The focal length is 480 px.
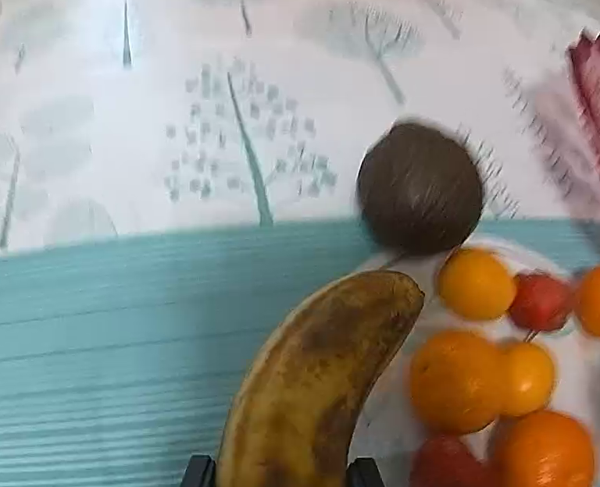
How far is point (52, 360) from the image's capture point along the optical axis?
0.570 feet

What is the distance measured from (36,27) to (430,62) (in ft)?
0.94

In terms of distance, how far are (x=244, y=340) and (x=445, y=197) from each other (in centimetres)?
10.0

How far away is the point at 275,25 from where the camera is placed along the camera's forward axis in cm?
32.0

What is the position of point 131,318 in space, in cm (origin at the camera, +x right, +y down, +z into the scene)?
(-7.0, 3.0, 18.9)

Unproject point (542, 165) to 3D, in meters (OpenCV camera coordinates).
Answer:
(0.158, -0.059, 0.286)

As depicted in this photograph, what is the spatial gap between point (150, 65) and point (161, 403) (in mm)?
210

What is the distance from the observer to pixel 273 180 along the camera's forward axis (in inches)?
9.39

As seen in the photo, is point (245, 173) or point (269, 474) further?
point (245, 173)

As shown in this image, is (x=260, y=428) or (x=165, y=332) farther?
(x=165, y=332)

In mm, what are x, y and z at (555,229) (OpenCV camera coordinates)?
(150, -15, 257)

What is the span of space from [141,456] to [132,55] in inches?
9.59

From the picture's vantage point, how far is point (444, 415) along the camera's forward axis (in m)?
0.16

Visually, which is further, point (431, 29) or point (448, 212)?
point (431, 29)

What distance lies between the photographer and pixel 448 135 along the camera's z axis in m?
0.20

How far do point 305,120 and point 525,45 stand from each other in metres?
0.26

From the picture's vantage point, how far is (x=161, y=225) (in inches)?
8.46

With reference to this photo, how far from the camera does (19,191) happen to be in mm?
216

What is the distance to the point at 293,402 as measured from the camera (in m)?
0.11

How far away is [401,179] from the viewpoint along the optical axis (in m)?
0.19

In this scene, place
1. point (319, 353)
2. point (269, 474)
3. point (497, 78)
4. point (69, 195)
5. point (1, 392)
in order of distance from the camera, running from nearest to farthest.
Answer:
point (269, 474) < point (319, 353) < point (1, 392) < point (69, 195) < point (497, 78)

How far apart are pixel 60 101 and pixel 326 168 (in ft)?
0.53

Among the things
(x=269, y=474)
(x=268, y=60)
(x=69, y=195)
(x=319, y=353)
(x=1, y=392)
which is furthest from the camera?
(x=268, y=60)
